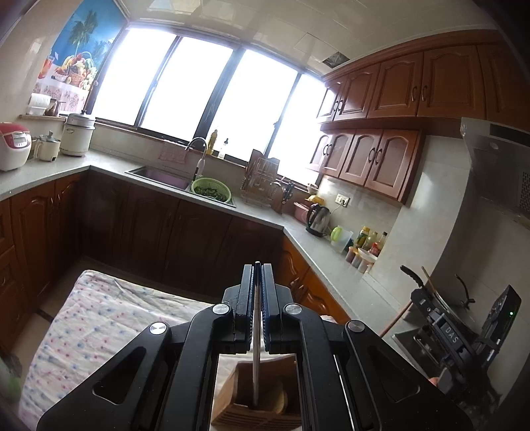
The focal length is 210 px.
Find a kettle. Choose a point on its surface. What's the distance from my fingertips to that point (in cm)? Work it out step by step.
Where the fingertips would meet: at (254, 271), depth ≈ 13.1 cm
Kettle: at (319, 214), depth ≈ 150.3 cm
Forward = object depth - fingertip depth = 150.3 - 13.1 = 137.2 cm
Right of the fingertips ≈ 48.6 cm
Down from the fingertips ≈ -5.8 cm
Straight-line distance = √(forward² + right² + down²) = √(137.2² + 48.6² + (-5.8)²) = 145.7 cm
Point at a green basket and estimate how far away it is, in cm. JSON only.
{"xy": [210, 183], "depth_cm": 155.3}
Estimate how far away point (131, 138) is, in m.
1.497
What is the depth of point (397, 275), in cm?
78.7
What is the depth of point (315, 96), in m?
1.876
